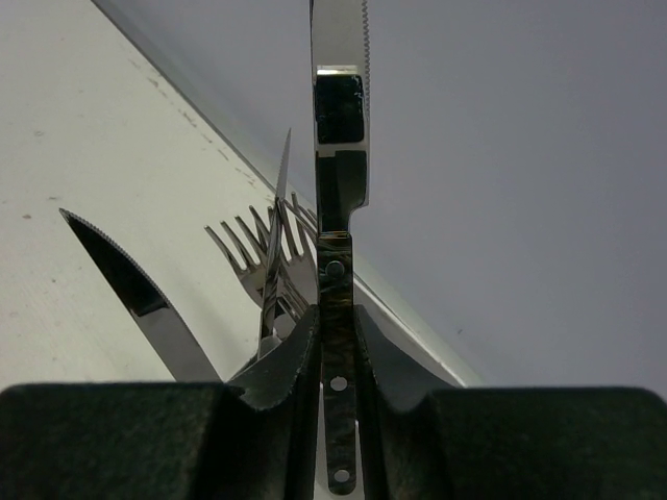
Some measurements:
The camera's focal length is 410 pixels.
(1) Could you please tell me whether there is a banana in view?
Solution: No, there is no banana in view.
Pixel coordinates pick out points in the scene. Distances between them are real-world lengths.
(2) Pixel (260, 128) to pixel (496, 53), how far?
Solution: In the real scene, pixel (260, 128) and pixel (496, 53) are separated by 29 cm, point to point.
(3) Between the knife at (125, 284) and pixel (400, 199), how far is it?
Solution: distance from pixel (400, 199) to the knife at (125, 284) is roughly 26 cm
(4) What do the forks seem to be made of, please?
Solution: The forks seem to be made of shiny metal.
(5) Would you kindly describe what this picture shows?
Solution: Black gripper fingers hold an upright knife with a riveted handle, with forks and other cutlery behind it near a pale surface.
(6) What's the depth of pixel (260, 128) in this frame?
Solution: Pixel (260, 128) sits 47 cm from the camera.
